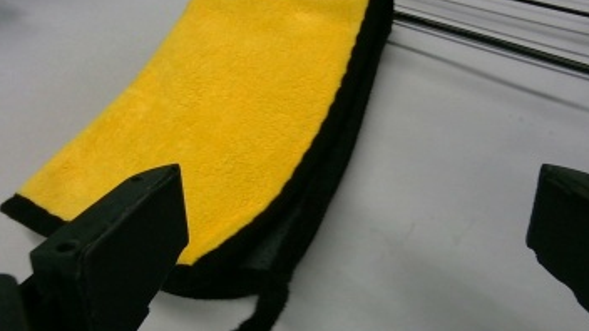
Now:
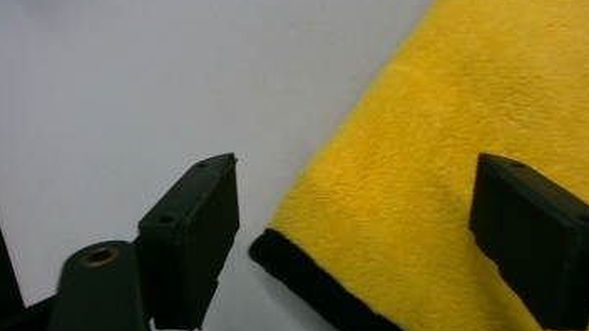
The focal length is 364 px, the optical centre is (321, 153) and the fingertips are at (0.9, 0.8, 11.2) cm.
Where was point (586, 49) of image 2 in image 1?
[235, 55]
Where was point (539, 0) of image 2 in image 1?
[218, 33]
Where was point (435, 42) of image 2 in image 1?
[151, 71]
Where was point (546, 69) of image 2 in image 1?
[207, 71]
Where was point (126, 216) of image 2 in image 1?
out of view
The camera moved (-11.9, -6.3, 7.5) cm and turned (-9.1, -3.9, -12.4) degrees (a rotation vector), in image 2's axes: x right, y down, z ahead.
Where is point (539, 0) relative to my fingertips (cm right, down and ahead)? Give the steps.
Match in image 1: (218, 33)
Lens distortion: small
With the camera's turn undone = (218, 33) rotated by (9.1, 3.9, 12.4) degrees = (274, -51)
Parallax in x = 274 - 539 = -265 px
Pixels from centre = 274 - 321 = -47 px
Depth = (focal length * move right - pixels from centre * move ahead) / parallax = (364 * (-11.9) - (-47) * 7.5) / (-265) = (-4331.6 - (-352.5)) / (-265) = -3979.1 / (-265) = 15.0 cm
Right of the camera = (x - centre x) * depth / focal length = (539 - 321) * 15.0 / 364 = 9.0 cm
Down from the camera = (y - centre y) * depth / focal length = (0 - 153) * 15.0 / 364 = -6.3 cm
Offset = (right, down, depth) - fingertips = (9.0, -6.3, 15.0) - (0.9, 0.8, 11.2) = (8.1, -7.1, 3.8) cm
Would closing now pinch that exact spot? no
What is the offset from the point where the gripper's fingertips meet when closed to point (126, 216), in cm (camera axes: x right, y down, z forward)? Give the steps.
Match in image 1: out of view, so can't triangulate
Depth: about 14.6 cm
Right of the camera = (x - centre x) * depth / focal length = (126 - 321) * 14.6 / 364 = -7.8 cm
Down from the camera = (y - centre y) * depth / focal length = (216 - 153) * 14.6 / 364 = 2.5 cm
Offset = (right, down, depth) - fingertips = (-7.8, 2.5, 14.6) - (0.9, 0.8, 11.2) = (-8.7, 1.7, 3.4) cm
Would closing now pinch that exact spot? no
